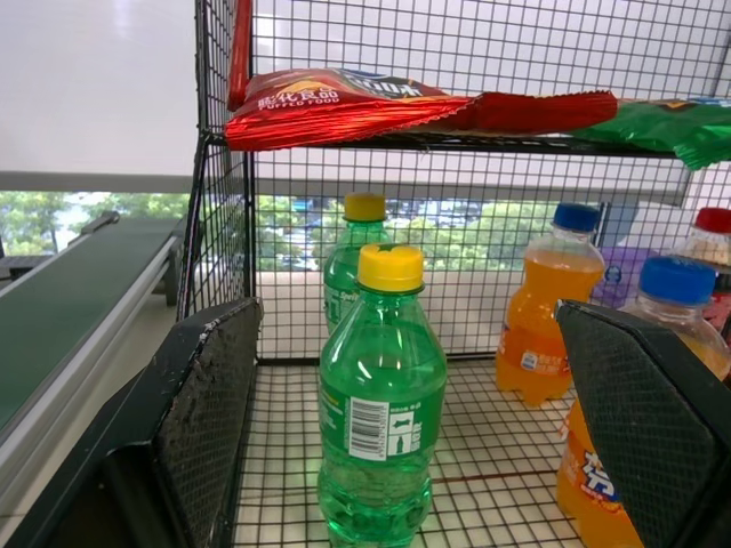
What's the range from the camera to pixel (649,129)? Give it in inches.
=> Roughly 7 in.
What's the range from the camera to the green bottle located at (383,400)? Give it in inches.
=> Roughly 8 in.
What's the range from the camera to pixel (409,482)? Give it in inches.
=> Roughly 9 in.
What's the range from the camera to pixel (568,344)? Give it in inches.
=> Roughly 4 in.
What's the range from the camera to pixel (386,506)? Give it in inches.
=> Roughly 9 in.
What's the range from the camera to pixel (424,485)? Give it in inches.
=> Roughly 9 in.
